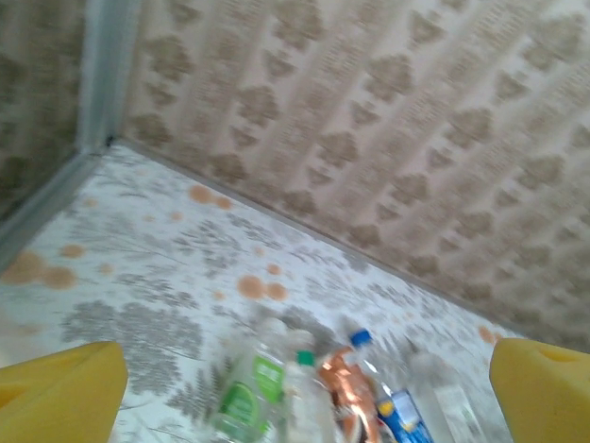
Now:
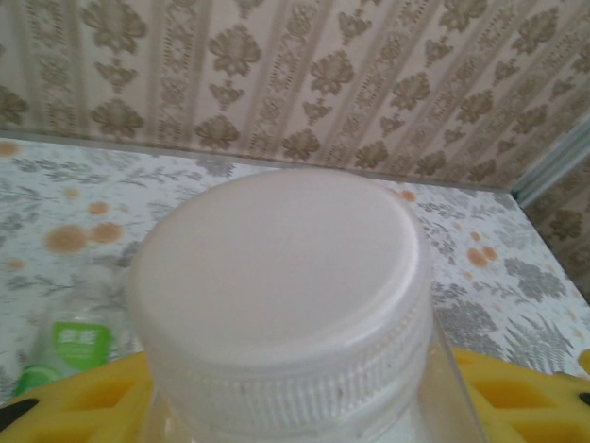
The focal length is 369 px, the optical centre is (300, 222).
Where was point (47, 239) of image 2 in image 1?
[239, 283]
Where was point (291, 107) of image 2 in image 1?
[430, 236]
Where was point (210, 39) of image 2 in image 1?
[396, 176]
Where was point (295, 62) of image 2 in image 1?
[449, 209]
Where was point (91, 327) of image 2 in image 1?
[276, 368]
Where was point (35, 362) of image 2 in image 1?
[240, 380]
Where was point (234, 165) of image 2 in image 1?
[369, 265]
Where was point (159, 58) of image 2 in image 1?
[353, 176]
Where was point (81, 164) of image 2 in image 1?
[267, 230]
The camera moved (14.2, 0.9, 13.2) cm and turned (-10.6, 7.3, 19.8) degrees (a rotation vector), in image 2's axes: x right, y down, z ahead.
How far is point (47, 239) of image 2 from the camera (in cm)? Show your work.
Match in image 1: (239, 283)
Lens distortion: small
Corrected for the turn = (239, 283) rotated by (10.6, -7.3, -19.8) degrees = (205, 241)
Disparity in x = 205 - 47 = 158 px
Pixels from centre = 205 - 300 = -95 px
Depth = (focal length * move right - pixels from centre * move ahead) / disparity = (369 * 14.2 - (-95) * 13.2) / 158 = (5239.8 - (-1254)) / 158 = 6493.8 / 158 = 41.1 cm
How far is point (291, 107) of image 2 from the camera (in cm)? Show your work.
Match in image 1: (430, 236)
Lens distortion: small
Corrected for the turn = (430, 236) rotated by (10.6, -7.3, -19.8) degrees = (367, 133)
Disparity in x = 367 - 291 = 76 px
Pixels from centre = 367 - 300 = 67 px
Depth = (focal length * move right - pixels from centre * move ahead) / disparity = (369 * 14.2 - 67 * 13.2) / 76 = (5239.8 - 884.4) / 76 = 4355.4 / 76 = 57.3 cm
